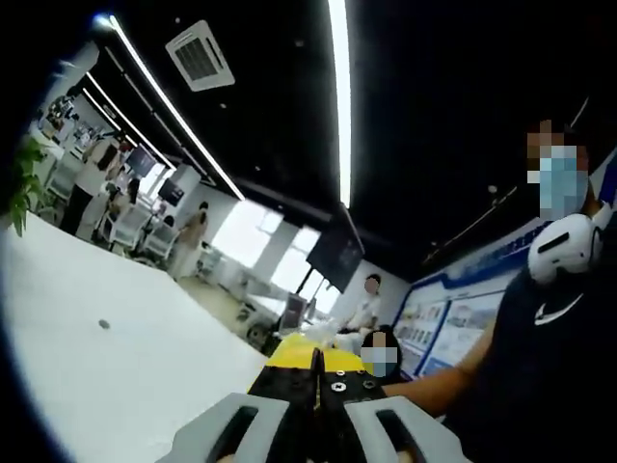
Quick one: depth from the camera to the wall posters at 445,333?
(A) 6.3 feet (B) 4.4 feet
(A)
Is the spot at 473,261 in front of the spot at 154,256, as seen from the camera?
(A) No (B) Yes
(B)
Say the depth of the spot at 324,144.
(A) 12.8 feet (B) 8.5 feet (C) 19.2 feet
(B)
